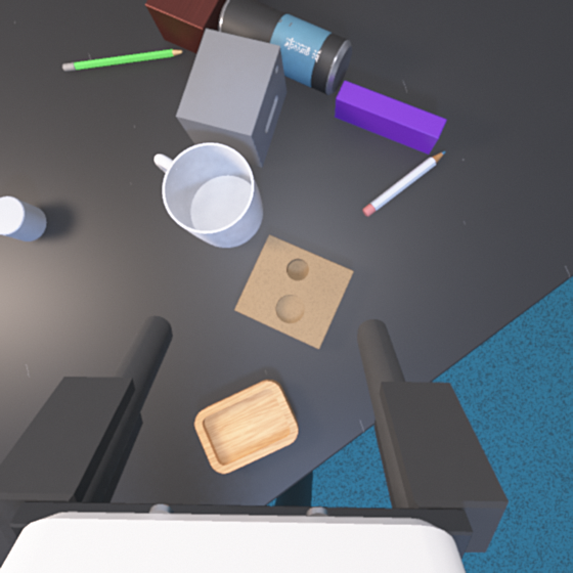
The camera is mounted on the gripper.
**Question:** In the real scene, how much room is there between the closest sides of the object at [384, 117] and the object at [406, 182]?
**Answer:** 5 millimetres.

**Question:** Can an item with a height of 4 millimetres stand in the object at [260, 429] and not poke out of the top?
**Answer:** Yes.

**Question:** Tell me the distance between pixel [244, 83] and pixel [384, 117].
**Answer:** 139 millimetres.

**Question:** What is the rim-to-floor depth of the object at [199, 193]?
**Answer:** 69 millimetres.

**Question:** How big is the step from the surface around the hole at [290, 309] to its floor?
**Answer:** 5 millimetres.

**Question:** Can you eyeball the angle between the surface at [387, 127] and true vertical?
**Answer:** 0 deg.

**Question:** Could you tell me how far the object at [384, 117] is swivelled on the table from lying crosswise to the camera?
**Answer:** 25 deg.

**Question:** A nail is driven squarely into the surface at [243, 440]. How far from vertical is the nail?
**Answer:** 0 deg.

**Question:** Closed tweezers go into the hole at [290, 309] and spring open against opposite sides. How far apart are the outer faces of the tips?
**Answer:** 29 millimetres.

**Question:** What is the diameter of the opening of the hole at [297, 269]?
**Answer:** 23 millimetres.

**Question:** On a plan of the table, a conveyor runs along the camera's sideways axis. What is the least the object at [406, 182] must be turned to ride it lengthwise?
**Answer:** 37 deg.

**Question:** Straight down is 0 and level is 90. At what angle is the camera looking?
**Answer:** 8 deg.

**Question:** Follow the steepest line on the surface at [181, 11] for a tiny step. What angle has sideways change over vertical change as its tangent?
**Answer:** 90 deg.

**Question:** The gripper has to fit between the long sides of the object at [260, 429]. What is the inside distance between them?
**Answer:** 50 millimetres.

